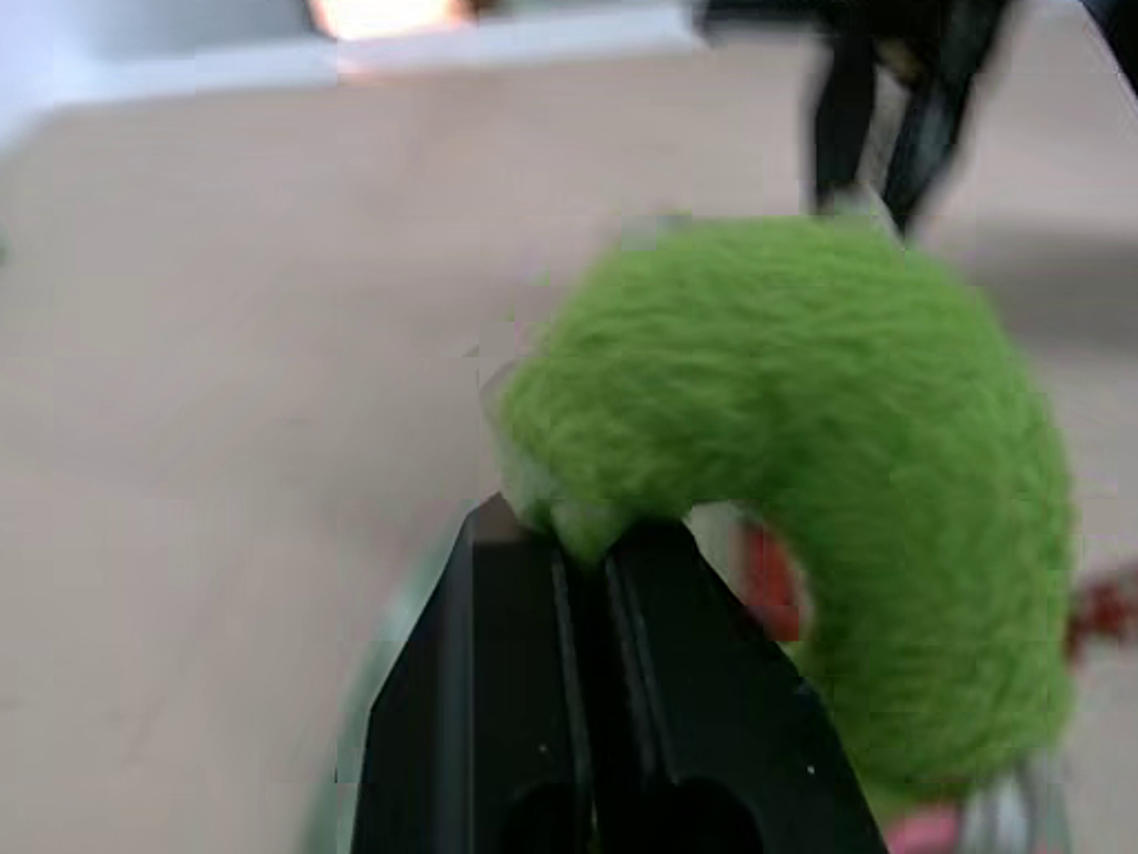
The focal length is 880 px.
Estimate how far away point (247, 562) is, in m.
0.347
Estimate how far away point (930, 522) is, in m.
0.071
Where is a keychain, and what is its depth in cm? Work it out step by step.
Position in the image: (832, 442)
Edge pixels: (588, 271), (1068, 670)
Apparent span = √((1068 − 588)² + (670 − 271)²) = 624 px
Actual span ≈ 5.5 cm
Distance = focal length × actual span ÷ apparent span = 880 × 5.5 ÷ 624 = 7.8 cm
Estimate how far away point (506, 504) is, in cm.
8.3
